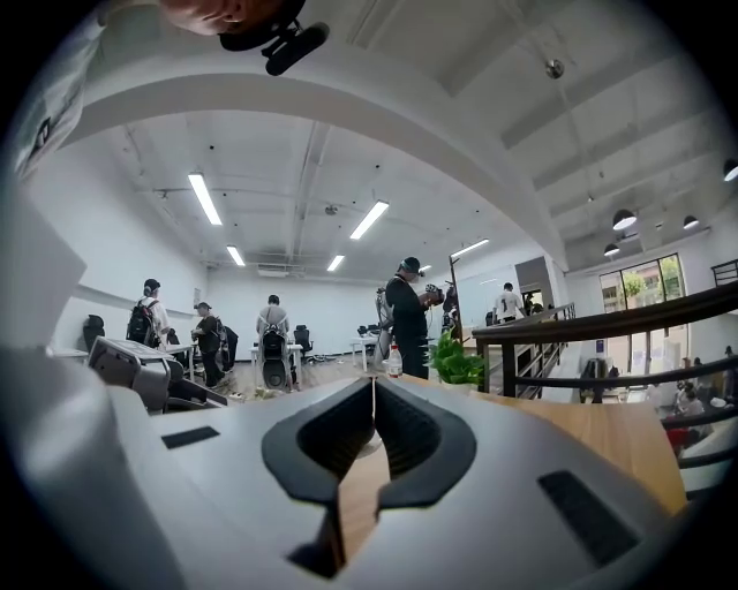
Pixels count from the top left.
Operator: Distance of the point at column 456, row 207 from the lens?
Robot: Measured from the camera, the point at column 456, row 207 is 359.1 cm away.
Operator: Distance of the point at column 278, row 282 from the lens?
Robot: Measured from the camera, the point at column 278, row 282 is 540.7 cm away.
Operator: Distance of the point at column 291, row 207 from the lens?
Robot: Measured from the camera, the point at column 291, row 207 is 305.1 cm away.
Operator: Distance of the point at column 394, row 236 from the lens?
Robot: Measured from the camera, the point at column 394, row 236 is 485.3 cm away.
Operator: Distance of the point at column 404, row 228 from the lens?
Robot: Measured from the camera, the point at column 404, row 228 is 446.5 cm away.
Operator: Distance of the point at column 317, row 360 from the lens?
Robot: Measured from the camera, the point at column 317, row 360 is 487.6 cm away.
